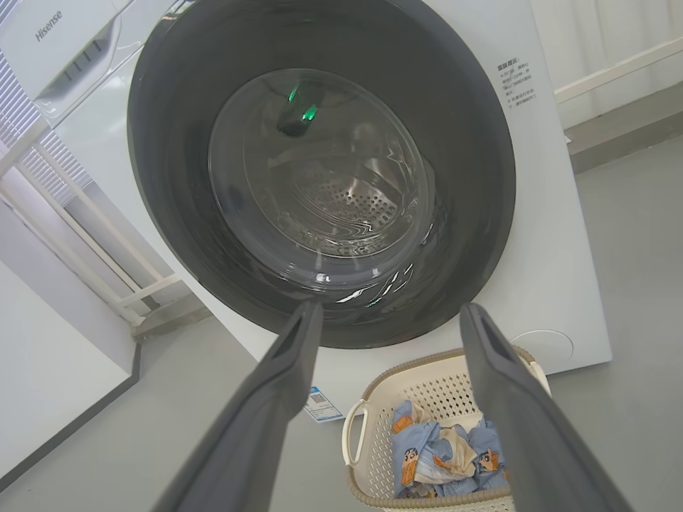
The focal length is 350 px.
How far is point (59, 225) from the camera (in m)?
1.740
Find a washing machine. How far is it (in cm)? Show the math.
Pixel: (316, 139)
Edge pixels: (129, 220), (561, 129)
Size in the image = √((561 − 129)² + (220 − 129)²) = 441 px
Physical size ≈ 60.9 cm
Depth = focal length × physical size ÷ size in the image = 350 × 60.9 ÷ 441 = 48.3 cm
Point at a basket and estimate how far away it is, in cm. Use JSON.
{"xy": [430, 381], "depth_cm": 62.2}
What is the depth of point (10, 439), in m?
1.357
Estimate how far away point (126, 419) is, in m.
1.315
